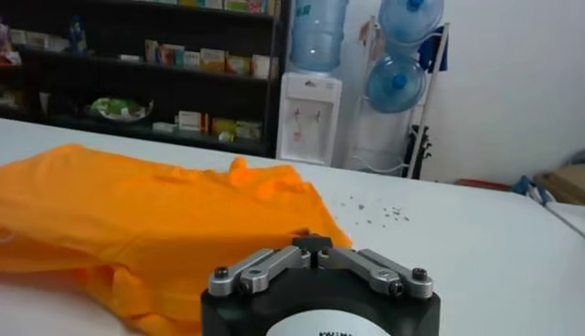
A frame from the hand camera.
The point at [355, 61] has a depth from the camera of 5.5 feet.
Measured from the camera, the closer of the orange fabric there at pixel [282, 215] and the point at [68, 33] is the orange fabric there at pixel [282, 215].
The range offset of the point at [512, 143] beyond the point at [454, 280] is 4.6 feet.
